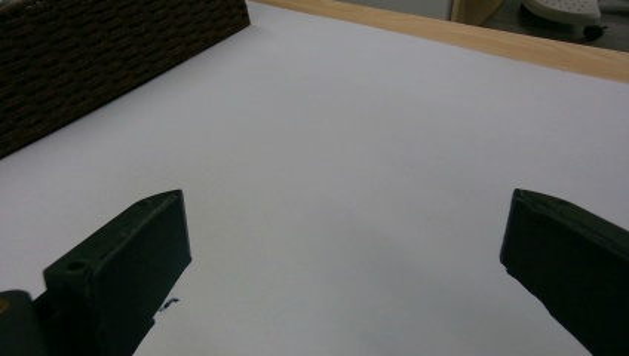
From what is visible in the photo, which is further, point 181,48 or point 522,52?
point 181,48

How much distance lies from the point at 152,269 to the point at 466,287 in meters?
0.176

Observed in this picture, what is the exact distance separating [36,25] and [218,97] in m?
0.187

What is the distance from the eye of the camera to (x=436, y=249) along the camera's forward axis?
20.7 centimetres

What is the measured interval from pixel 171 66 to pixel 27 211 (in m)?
0.239

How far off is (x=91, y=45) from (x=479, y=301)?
0.446m

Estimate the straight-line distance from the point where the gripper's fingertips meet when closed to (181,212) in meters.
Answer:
0.051

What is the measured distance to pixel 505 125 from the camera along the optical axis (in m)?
0.271

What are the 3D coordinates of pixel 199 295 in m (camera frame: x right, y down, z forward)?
(-0.074, 0.077, 0.210)

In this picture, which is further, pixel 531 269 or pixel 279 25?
pixel 279 25

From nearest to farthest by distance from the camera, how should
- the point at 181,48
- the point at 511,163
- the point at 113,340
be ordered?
the point at 113,340 < the point at 511,163 < the point at 181,48

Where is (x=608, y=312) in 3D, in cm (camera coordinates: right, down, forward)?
(5.8, 2.6, 6.3)

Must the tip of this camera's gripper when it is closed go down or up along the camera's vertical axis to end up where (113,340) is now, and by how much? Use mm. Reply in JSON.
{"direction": "down", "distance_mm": 23}

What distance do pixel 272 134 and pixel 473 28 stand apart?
316 mm

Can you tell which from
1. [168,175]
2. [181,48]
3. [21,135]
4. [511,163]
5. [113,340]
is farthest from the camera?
[181,48]

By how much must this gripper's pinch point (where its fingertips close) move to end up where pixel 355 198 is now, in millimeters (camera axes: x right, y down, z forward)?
(23, 6, 132)

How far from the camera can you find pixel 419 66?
35.1 centimetres

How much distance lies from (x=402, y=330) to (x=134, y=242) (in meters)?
0.157

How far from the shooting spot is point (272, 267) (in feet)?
0.709

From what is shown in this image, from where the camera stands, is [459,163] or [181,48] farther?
[181,48]

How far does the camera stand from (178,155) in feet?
1.020

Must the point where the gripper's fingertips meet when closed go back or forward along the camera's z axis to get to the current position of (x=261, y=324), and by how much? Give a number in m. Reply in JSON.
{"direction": "forward", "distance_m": 0.080}

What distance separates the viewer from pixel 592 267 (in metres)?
0.066

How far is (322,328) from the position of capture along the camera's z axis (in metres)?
0.185

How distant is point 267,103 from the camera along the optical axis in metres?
0.346

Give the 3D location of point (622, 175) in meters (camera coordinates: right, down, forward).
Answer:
(0.214, -0.002, 0.222)

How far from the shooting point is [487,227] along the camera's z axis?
212mm
